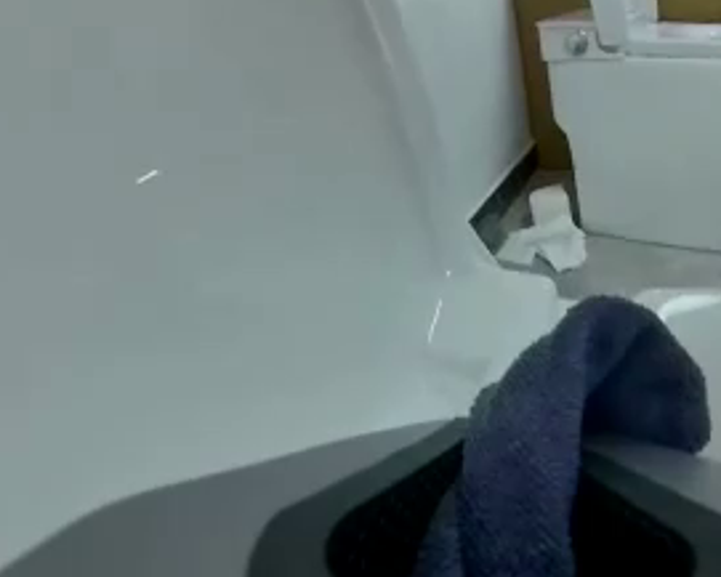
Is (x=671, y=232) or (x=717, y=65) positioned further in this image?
(x=671, y=232)

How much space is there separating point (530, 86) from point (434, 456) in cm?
123.1

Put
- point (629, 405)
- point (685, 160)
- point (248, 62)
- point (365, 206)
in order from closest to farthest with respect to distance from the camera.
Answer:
point (629, 405), point (248, 62), point (365, 206), point (685, 160)

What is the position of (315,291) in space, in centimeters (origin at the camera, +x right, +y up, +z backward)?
(-1.5, -0.1, -13.9)

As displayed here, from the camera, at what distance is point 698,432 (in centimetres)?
8.4

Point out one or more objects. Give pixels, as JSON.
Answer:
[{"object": "cloth", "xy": [581, 384]}]

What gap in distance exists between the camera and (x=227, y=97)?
117mm

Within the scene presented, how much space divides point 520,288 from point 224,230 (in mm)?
123

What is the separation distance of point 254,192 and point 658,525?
0.13 m

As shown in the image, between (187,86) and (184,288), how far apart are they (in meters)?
0.06

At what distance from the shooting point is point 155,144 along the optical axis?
0.347 feet

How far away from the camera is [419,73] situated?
0.16 m

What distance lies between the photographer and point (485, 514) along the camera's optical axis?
0.271 ft

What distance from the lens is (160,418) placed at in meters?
0.11

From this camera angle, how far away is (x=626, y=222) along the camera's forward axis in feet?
2.44

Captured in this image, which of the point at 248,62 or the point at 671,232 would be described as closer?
the point at 248,62

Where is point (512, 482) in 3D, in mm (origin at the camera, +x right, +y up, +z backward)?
(31, -44, -82)

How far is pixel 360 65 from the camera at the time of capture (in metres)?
0.15
